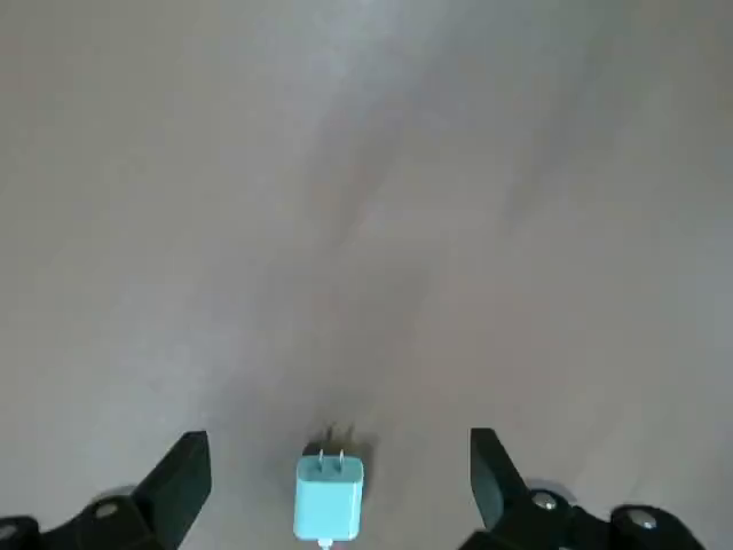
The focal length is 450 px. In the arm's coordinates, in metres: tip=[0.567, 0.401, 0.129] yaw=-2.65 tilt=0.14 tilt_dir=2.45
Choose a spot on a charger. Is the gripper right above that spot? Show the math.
Charger: pixel (329, 484)
Spot straight below the gripper: (344, 317)
Offset right in the image ≈ -0.011 m
Offset up in the image ≈ -0.099 m
Image right, in the arm's axes = (cos(yaw), sin(yaw)) = (cos(-2.65), sin(-2.65)) = (-0.882, -0.472)
Image up, in the arm's axes = (-sin(yaw), cos(yaw)) = (0.472, -0.882)
Move = offset right · image right + offset up · image up = -0.011 · (-0.882, -0.472) + (-0.099) · (0.472, -0.882) = (-0.037, 0.093) m
Target = tip + move = (0.567, 0.401) + (-0.037, 0.093) = (0.530, 0.494) m
Length of the move = √((-0.037)² + 0.093²) = 0.100 m
Lined up (within 0.02 m)? 0.100 ≥ 0.02, so no
